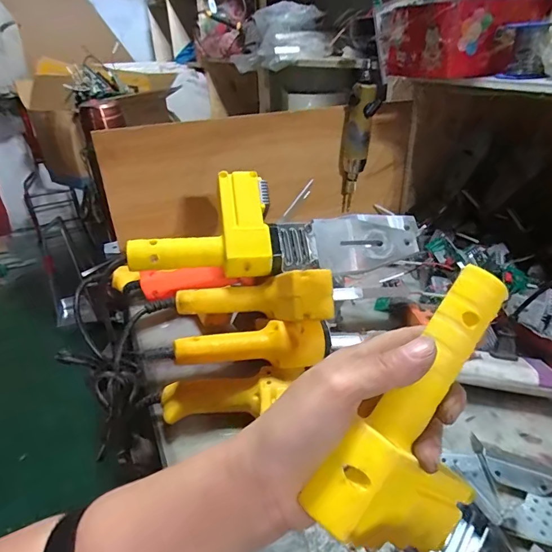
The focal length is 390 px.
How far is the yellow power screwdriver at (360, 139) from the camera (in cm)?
69.2
